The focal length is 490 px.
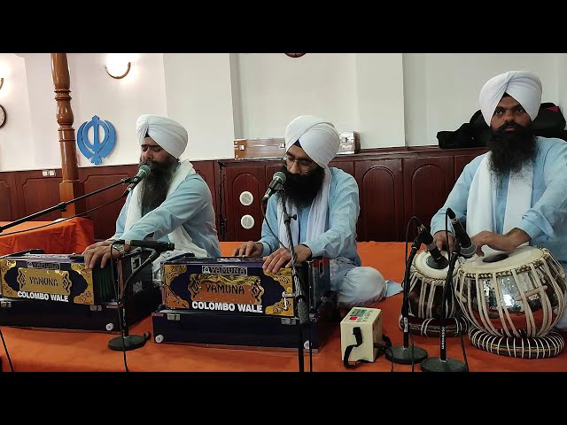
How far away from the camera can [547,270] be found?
1.82 metres

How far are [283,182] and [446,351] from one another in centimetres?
97

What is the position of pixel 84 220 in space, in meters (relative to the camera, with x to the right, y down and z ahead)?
(-1.96, 0.08, 4.86)

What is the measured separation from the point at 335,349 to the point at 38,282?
1452mm

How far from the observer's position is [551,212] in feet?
6.77

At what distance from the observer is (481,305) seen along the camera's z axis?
1862 millimetres

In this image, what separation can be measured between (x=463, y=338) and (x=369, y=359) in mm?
516

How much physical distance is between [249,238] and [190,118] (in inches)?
73.3

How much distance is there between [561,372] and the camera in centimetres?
175

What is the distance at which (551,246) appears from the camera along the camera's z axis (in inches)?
88.5

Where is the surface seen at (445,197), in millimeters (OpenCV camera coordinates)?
(1643, -149, 5004)

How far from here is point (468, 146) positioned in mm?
5004

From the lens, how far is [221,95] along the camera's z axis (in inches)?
244

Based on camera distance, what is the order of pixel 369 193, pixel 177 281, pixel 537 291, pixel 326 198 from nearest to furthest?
pixel 537 291 < pixel 177 281 < pixel 326 198 < pixel 369 193

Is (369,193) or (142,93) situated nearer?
(369,193)

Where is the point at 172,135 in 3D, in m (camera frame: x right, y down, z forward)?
(-0.67, -0.46, 2.98)

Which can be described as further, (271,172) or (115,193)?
(115,193)

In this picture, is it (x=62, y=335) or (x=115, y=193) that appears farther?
(x=115, y=193)

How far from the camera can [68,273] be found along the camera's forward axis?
229cm

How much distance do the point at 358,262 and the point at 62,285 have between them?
1501 millimetres

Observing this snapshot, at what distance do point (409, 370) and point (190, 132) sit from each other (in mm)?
5126

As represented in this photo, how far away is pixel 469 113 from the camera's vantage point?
554cm

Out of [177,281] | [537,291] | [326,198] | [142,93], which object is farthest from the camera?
[142,93]
